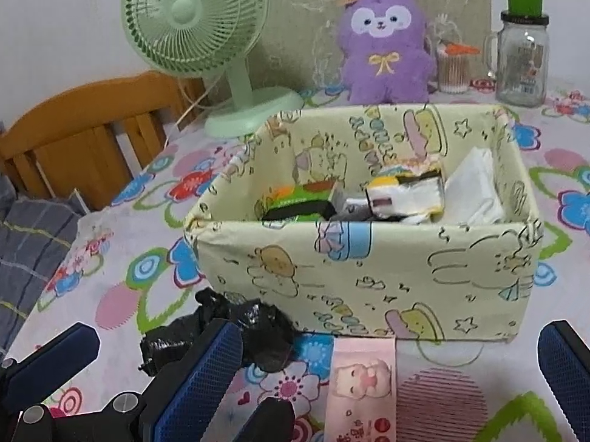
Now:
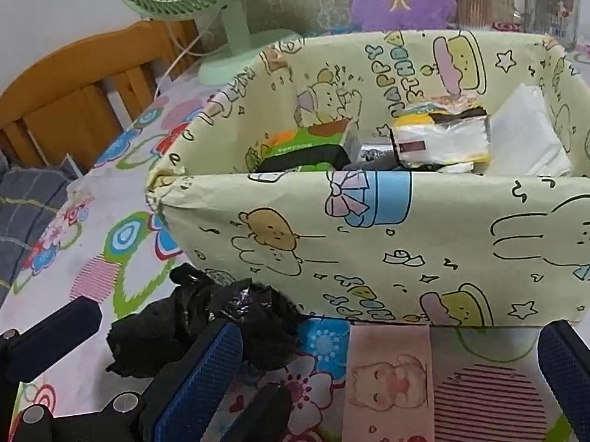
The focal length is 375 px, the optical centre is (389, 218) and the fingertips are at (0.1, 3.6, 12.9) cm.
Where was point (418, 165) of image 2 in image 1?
[387, 216]
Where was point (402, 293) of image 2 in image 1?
[371, 310]
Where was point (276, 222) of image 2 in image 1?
[281, 256]
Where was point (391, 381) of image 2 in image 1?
[363, 378]
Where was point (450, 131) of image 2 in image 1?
[410, 190]
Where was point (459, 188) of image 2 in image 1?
[404, 233]
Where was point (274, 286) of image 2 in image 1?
[276, 305]
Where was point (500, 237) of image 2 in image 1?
[436, 267]
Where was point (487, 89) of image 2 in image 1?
[448, 151]
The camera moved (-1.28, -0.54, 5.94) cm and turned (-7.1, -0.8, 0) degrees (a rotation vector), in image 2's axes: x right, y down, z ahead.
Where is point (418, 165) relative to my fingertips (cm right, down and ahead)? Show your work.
Match in image 1: (387, 216)
Lens distortion: small
Corrected for the turn = (387, 216) rotated by (7.1, 0.8, 0) degrees = (392, 169)
Shift in x = 392 - 418 = -26 px
Pixels from centre = 392 - 389 = 3 px
Depth = (focal length × move right - pixels from centre × move ahead) / shift = (375 × (-1.28) - 3 × 5.94) / (-26) = (-480 - 17.82) / (-26) = -497.82 / (-26) = 19.1 cm
Right of the camera = (x - centre x) × depth / focal length = (418 - 389) × 19.1 / 375 = 1.5 cm
Down from the camera = (y - centre y) × depth / focal length = (165 - 218) × 19.1 / 375 = -2.7 cm
From the fingertips = (right, down, depth) - fingertips = (1.5, -2.7, 19.1) - (0.1, 3.6, 12.9) = (1.4, -6.3, 6.2) cm
Between the fingers? no
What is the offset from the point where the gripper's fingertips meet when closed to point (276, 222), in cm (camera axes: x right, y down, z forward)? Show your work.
Match in image 1: (281, 256)
Lens distortion: too large to triangulate
Estimated depth ≈ 13.0 cm
Right of the camera = (x - centre x) × depth / focal length = (276 - 389) × 13.0 / 375 = -3.9 cm
Down from the camera = (y - centre y) × depth / focal length = (222 - 218) × 13.0 / 375 = 0.1 cm
From the fingertips = (right, down, depth) - fingertips = (-3.9, 0.1, 13.0) - (0.1, 3.6, 12.9) = (-4.0, -3.5, 0.1) cm
Between the fingers? no
